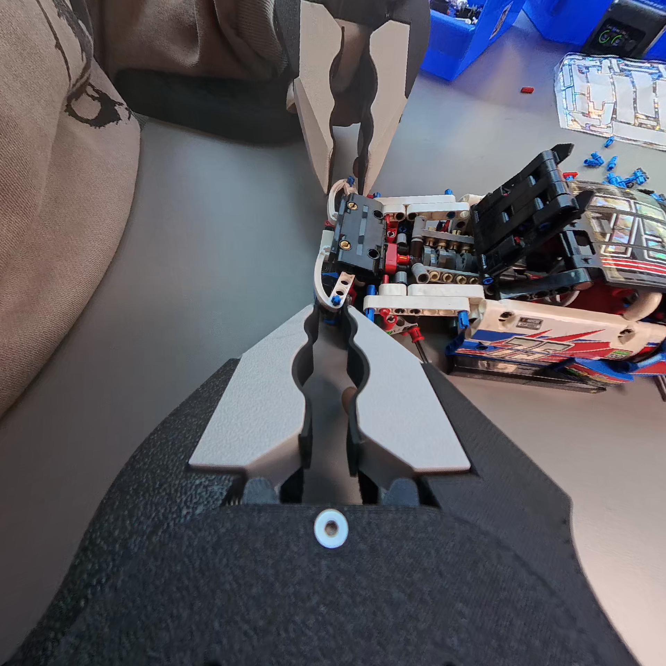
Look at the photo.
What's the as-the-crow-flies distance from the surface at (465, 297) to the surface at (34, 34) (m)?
0.258

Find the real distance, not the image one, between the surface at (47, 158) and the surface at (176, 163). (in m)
0.096

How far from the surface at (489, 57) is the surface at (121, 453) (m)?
0.601

